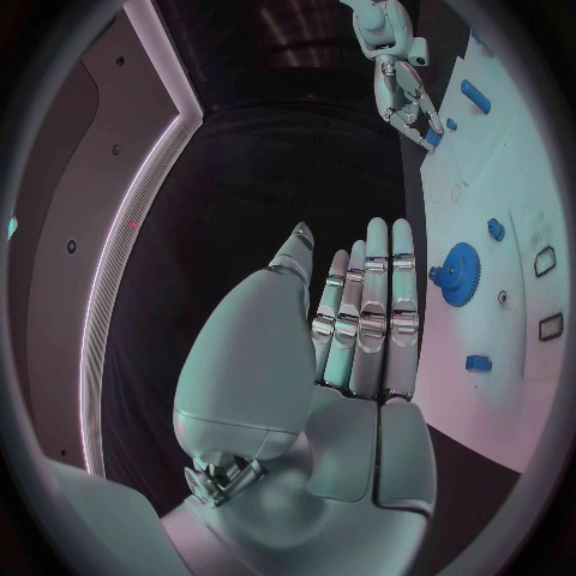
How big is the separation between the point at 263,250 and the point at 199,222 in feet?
1.237

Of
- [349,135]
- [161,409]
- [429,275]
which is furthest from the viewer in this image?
[349,135]

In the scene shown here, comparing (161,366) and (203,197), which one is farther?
(203,197)

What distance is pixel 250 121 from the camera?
2.649ft

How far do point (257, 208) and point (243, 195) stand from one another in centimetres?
10.7

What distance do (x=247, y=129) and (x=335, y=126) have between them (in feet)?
1.703

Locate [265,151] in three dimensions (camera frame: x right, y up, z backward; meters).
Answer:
(-0.130, 0.564, -0.725)

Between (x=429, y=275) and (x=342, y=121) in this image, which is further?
(x=342, y=121)

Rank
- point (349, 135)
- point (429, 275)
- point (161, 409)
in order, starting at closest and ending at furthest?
1. point (429, 275)
2. point (161, 409)
3. point (349, 135)

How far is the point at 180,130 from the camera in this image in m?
0.820

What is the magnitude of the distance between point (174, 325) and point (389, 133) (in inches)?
53.32

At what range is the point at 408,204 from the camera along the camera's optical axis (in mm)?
321

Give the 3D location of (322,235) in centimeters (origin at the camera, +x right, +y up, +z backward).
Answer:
(11.7, 15.7, -59.3)

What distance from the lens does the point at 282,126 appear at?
751 mm

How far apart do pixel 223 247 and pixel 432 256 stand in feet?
2.262

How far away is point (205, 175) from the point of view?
76.4 cm

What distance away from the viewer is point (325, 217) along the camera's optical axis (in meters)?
0.605

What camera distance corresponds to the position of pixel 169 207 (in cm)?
77.4

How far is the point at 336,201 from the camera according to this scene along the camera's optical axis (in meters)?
0.612

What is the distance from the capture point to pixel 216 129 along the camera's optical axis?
85.8 cm

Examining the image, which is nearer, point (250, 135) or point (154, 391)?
point (154, 391)

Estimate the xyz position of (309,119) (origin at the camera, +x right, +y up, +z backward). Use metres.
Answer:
(0.103, 0.773, -0.738)

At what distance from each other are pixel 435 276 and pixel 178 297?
86.1 centimetres
